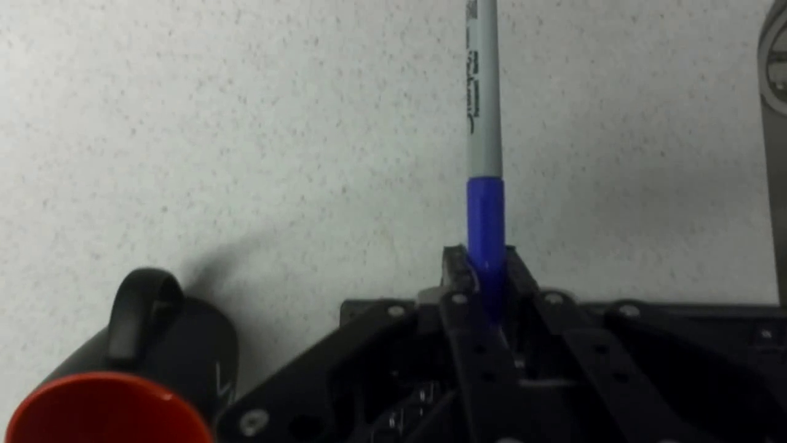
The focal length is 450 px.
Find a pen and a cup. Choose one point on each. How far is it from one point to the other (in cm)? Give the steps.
Pen: at (484, 146), depth: about 15.9 cm
Cup: at (88, 405), depth: about 24.3 cm
Difference in the image plane: about 23.3 cm
Depth difference = 24.3 - 15.9 = 8.4 cm
Distance = sqrt(difference in the image plane^2 + depth difference^2) = sqrt(23.3^2 + 8.4^2) = 24.8 cm
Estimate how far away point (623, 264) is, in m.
0.30
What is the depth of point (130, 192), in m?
0.25
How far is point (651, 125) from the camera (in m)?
0.27
